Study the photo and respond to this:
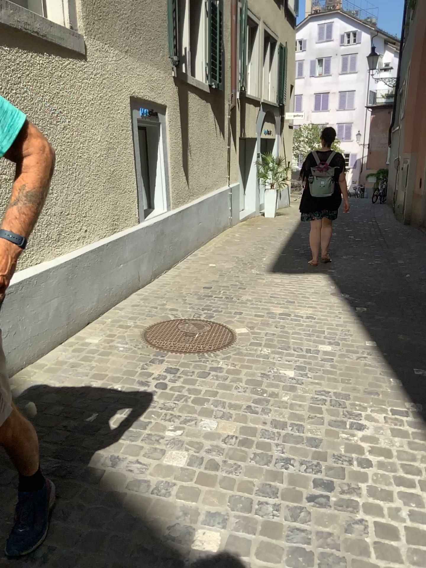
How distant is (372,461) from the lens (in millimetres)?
2135

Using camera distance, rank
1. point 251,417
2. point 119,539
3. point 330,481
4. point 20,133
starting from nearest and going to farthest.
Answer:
point 20,133, point 119,539, point 330,481, point 251,417

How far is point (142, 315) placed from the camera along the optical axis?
12.9 feet

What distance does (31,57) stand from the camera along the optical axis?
291 centimetres

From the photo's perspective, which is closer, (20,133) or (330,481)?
(20,133)

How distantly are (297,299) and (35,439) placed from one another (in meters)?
3.21

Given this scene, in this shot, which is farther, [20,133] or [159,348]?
[159,348]

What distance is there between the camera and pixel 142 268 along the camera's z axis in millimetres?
4797

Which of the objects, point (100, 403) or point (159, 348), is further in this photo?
point (159, 348)

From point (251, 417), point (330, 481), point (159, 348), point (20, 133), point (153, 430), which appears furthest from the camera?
point (159, 348)

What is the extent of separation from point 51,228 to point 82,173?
0.57 meters

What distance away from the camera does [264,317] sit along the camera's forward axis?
3.96 metres

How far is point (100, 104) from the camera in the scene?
382 cm

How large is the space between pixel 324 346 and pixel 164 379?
4.10 ft

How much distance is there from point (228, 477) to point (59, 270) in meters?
1.86

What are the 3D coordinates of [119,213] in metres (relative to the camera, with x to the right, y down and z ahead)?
(-0.86, -0.63, 4.31)

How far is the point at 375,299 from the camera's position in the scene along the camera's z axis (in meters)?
4.50

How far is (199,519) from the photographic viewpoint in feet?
5.82

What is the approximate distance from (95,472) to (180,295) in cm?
259

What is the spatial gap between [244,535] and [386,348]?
209 cm

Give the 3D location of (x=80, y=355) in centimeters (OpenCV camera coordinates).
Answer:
(-88, 48, 311)

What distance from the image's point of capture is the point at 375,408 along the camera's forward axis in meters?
2.57

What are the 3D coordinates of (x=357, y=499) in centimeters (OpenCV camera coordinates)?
(58, 87, 190)
